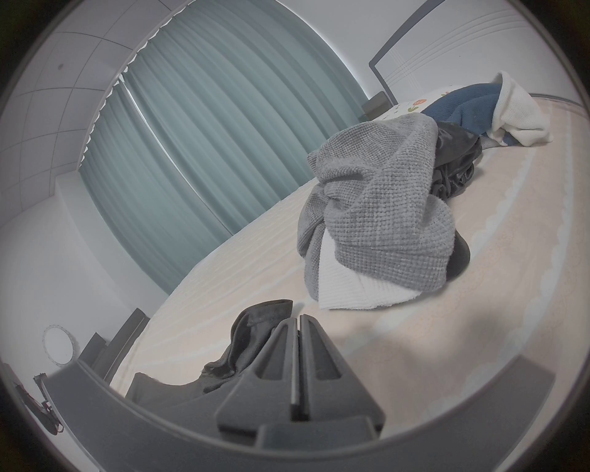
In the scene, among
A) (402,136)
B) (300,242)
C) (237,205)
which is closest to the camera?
(402,136)

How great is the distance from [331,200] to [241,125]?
134.5 cm

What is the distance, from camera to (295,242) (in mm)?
335

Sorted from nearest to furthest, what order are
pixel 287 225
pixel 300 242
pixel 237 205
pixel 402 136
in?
pixel 402 136 → pixel 300 242 → pixel 287 225 → pixel 237 205

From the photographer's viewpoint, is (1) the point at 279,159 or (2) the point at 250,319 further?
(1) the point at 279,159

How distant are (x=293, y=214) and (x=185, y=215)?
1399mm

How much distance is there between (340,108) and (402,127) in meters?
1.360

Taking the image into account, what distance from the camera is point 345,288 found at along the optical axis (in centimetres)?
12.3

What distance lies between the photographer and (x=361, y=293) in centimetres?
11.0

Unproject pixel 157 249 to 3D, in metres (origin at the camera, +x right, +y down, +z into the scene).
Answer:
(-1.670, 0.159, 1.574)

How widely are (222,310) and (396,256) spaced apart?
0.325 m

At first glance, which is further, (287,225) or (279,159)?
(279,159)

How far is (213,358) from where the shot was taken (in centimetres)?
18.0

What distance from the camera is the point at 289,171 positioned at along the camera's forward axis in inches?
49.44

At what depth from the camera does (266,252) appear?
0.402m

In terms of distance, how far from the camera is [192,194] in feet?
4.311

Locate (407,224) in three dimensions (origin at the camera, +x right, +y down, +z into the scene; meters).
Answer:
(0.061, -0.006, 0.075)

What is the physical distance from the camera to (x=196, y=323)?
1.018 ft

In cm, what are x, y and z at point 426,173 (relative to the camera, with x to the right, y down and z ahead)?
(8.8, -4.2, 8.3)

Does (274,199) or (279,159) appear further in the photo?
(274,199)

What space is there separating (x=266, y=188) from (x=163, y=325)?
1.172 m

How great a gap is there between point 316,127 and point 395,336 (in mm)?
1379

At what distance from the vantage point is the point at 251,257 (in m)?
0.446
